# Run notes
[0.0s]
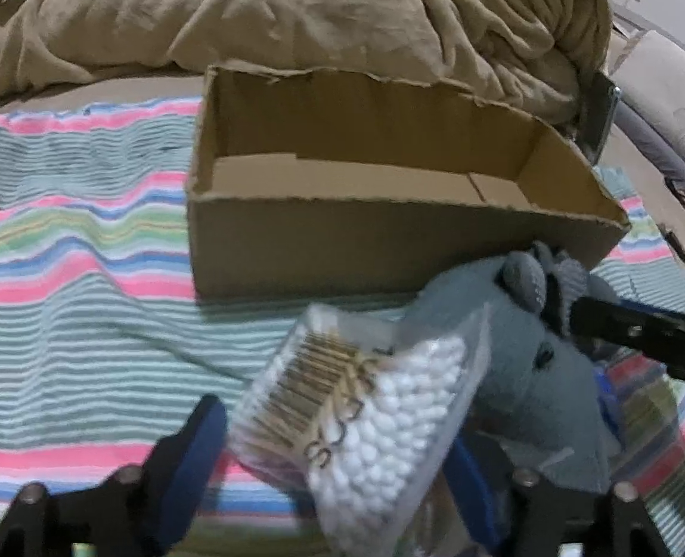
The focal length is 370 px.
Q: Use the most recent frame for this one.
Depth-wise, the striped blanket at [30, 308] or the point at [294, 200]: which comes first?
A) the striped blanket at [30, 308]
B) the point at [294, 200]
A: B) the point at [294, 200]
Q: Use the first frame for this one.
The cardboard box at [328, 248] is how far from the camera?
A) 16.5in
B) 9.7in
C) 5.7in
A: C) 5.7in
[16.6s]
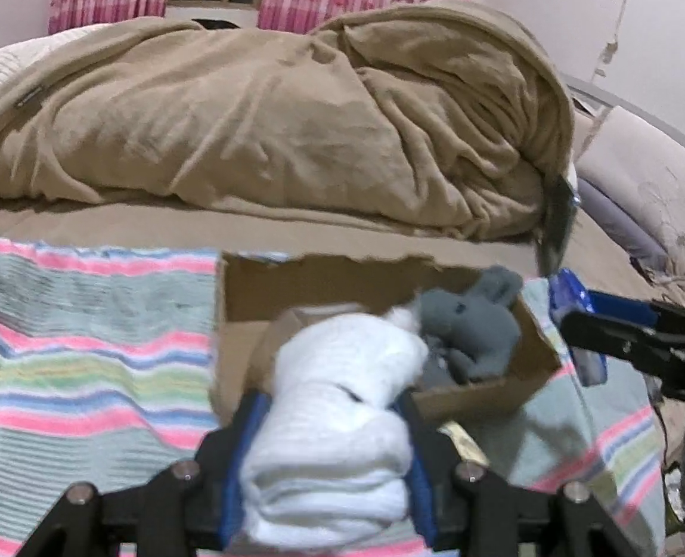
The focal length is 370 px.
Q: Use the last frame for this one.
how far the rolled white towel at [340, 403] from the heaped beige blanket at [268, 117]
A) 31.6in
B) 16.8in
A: B) 16.8in
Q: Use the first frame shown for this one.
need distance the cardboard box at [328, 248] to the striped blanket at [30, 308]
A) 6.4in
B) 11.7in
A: A) 6.4in
